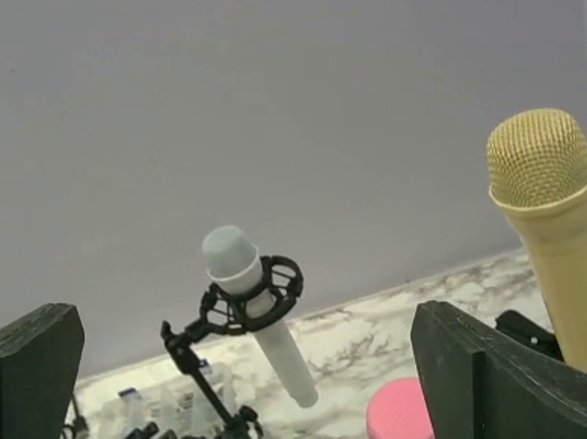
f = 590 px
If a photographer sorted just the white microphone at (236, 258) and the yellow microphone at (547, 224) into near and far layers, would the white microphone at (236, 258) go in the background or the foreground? the background
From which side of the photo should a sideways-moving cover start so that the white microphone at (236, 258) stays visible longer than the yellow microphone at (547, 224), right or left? right
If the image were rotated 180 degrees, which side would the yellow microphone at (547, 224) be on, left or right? left
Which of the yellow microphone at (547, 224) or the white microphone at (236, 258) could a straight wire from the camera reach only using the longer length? the white microphone
